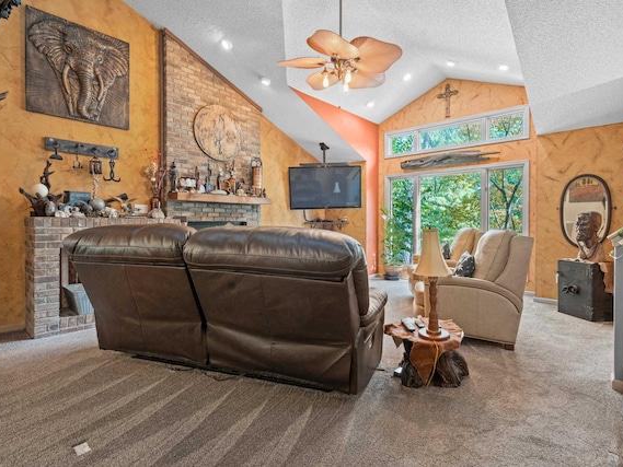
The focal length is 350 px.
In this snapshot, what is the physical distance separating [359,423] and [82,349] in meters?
2.49

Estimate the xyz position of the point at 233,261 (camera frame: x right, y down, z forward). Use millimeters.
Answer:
(-401, 148, 1823)

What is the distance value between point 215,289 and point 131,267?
2.00ft

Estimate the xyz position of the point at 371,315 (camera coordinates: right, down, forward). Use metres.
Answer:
(0.36, 0.49, 2.05)

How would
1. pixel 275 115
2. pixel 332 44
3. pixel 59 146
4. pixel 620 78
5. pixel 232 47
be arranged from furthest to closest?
pixel 275 115 > pixel 232 47 > pixel 59 146 > pixel 620 78 > pixel 332 44

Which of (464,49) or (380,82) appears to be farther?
(464,49)

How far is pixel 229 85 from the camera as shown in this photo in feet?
18.6

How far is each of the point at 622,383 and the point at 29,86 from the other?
5761mm

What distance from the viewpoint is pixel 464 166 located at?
5832 mm

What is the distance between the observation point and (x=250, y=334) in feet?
6.88

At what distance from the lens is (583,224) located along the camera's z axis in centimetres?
383

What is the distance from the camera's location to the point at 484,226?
18.5 feet

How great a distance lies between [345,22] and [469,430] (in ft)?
15.0

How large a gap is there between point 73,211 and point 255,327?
2.94 meters

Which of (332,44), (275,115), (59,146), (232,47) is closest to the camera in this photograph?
(332,44)

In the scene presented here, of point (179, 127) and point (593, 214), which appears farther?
point (179, 127)

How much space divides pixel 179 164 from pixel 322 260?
4.09 m

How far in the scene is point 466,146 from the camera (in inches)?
230

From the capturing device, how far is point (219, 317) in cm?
213

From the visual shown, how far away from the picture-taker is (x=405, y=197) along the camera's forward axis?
6.76m

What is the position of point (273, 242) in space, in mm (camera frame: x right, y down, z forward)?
(-190, 44, 1751)

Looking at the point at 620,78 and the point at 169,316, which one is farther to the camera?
the point at 620,78

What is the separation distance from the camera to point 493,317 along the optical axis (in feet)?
9.48
